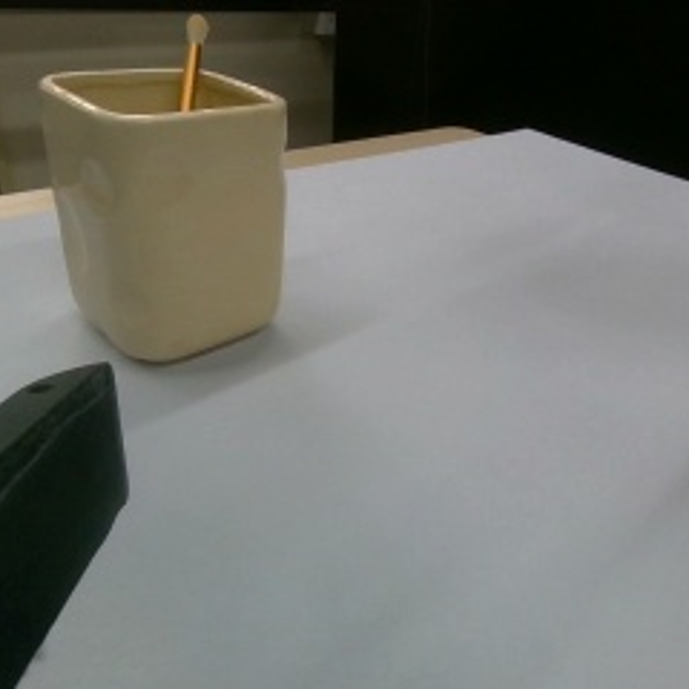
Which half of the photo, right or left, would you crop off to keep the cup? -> right
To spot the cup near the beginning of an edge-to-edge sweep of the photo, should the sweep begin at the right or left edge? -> left
